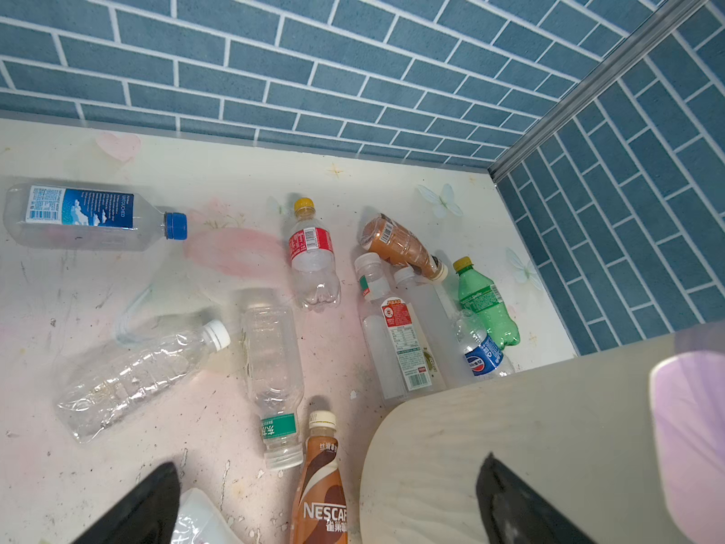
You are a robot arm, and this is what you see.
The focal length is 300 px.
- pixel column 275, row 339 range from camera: 0.381 m
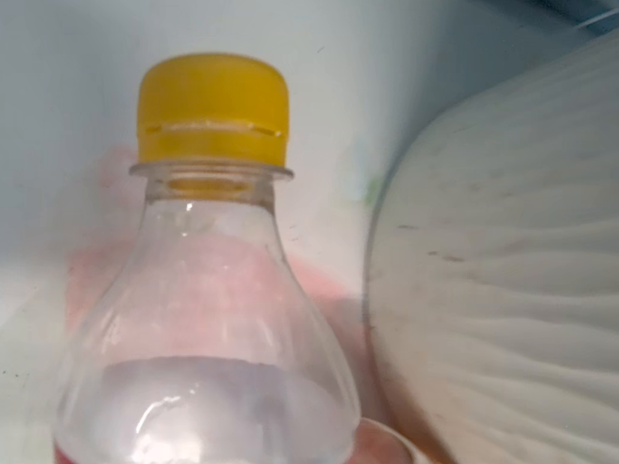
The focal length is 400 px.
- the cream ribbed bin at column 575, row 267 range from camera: 0.148 m
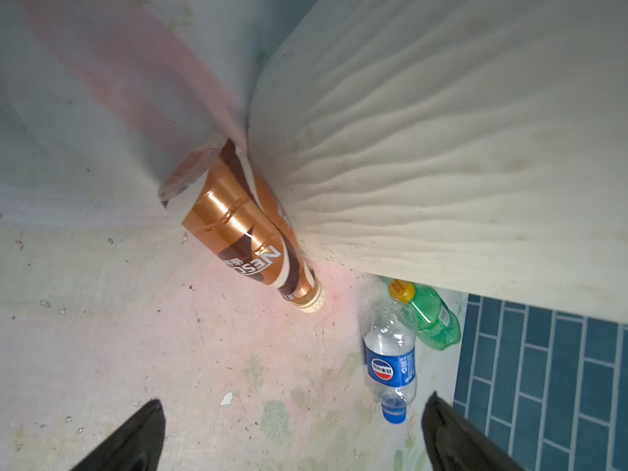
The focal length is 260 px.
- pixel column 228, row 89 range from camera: 0.225 m
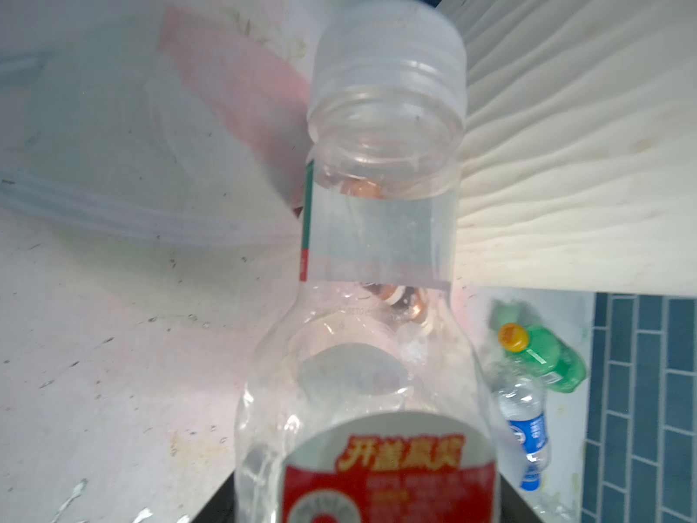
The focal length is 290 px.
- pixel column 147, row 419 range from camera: 0.177 m
